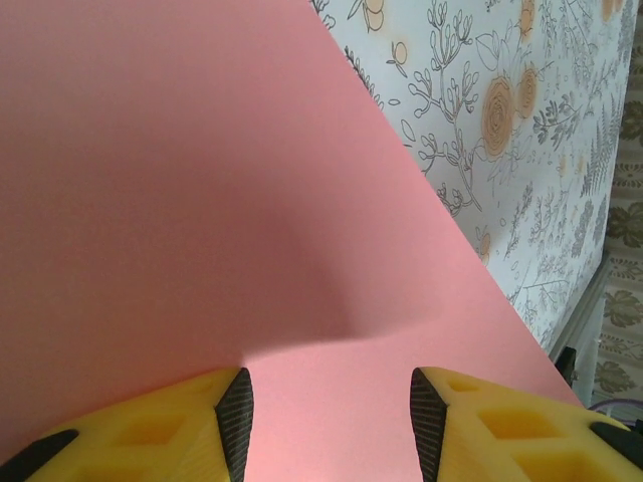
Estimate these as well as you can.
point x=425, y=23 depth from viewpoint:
137mm.
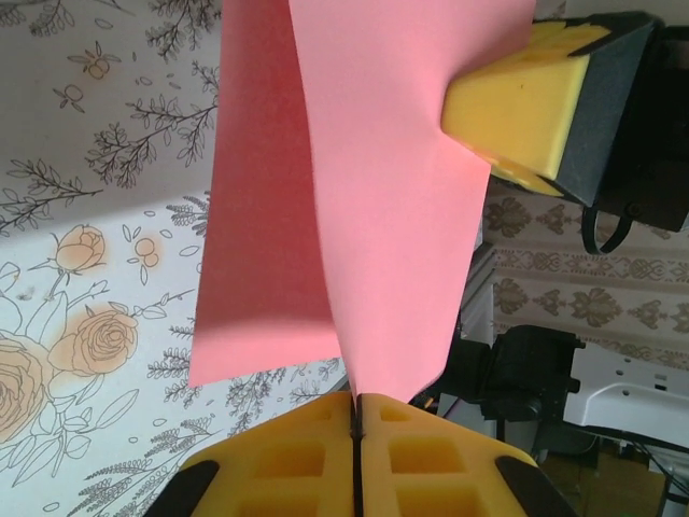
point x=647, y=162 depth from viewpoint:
151mm.
